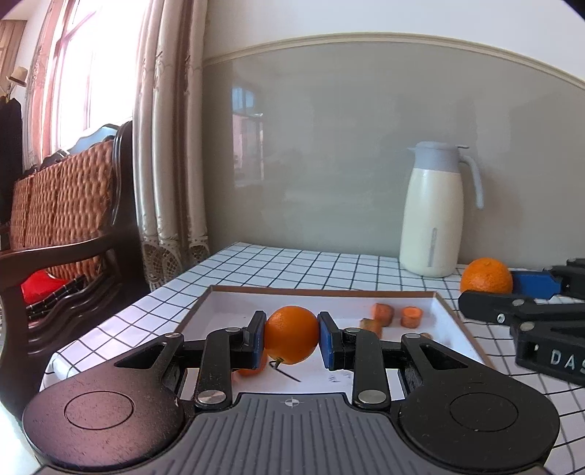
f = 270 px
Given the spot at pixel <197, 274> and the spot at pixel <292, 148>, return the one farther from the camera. spot at pixel <292, 148>
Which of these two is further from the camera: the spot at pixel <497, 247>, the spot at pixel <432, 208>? spot at pixel <497, 247>
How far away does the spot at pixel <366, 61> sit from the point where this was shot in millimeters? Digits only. 532
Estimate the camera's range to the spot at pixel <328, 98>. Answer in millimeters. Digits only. 591
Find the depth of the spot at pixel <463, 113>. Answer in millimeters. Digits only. 495
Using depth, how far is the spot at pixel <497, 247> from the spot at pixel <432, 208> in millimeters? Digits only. 268
